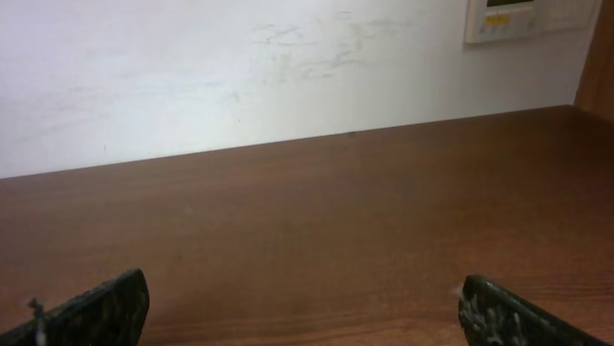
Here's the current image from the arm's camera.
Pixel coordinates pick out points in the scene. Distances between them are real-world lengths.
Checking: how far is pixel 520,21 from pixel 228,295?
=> 24.9 inches
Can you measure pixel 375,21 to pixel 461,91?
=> 8.6 inches
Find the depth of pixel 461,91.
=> 24.1 inches
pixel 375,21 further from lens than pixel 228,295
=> Yes
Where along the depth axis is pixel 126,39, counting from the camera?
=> 20.6 inches
